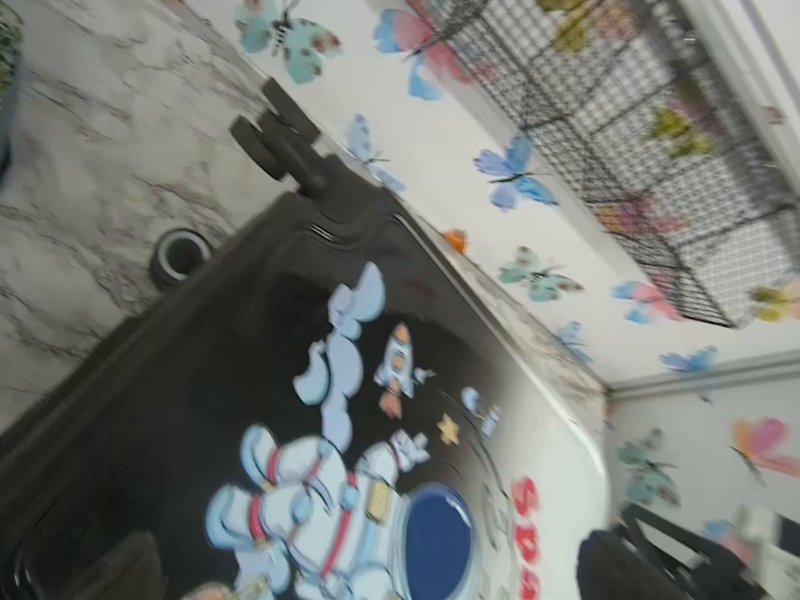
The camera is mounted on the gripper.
camera range to the suitcase @ <165, 419> (centimeters): 20.0
side offset the suitcase @ <165, 419> (centimeters; positive means left): 9.0
